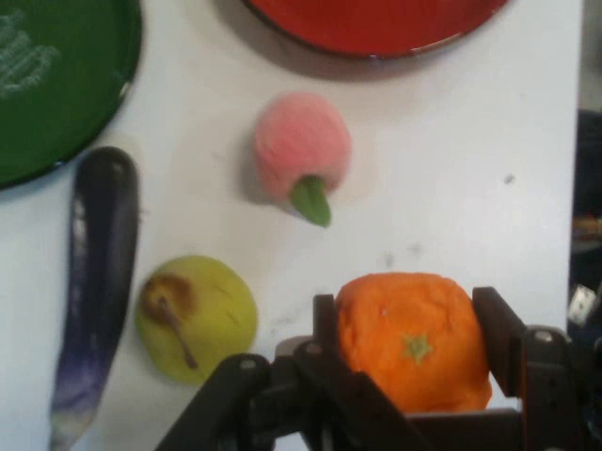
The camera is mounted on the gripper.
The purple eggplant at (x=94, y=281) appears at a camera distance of 14 inches.
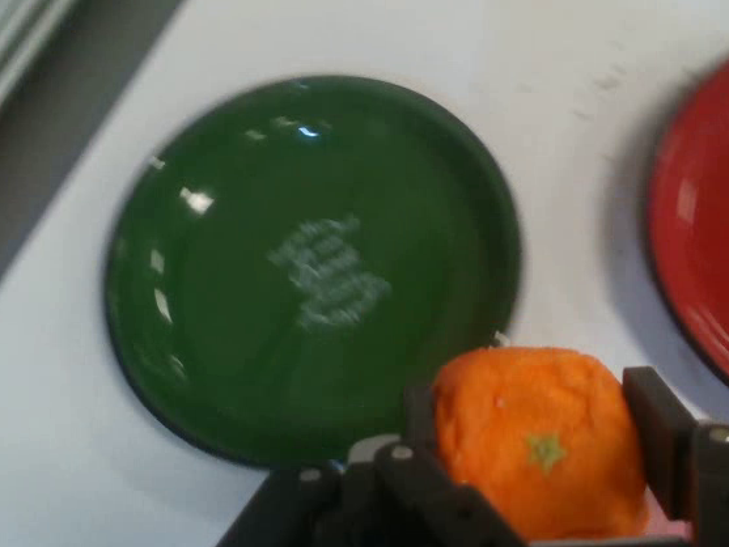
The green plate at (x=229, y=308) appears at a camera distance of 17 inches.
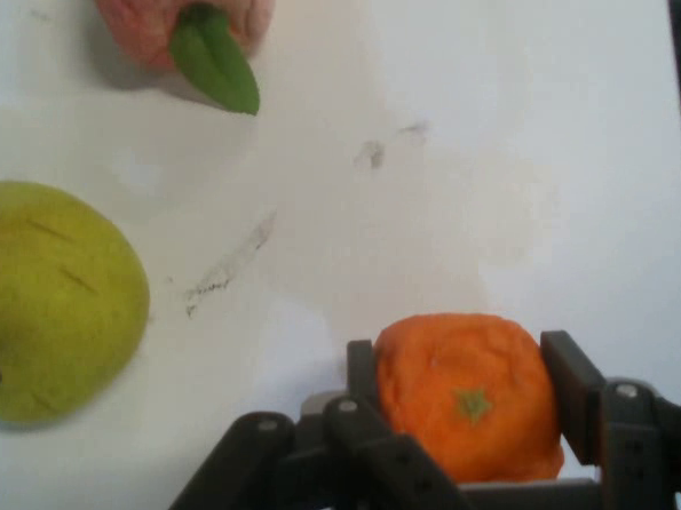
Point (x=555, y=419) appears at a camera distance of 6 inches.
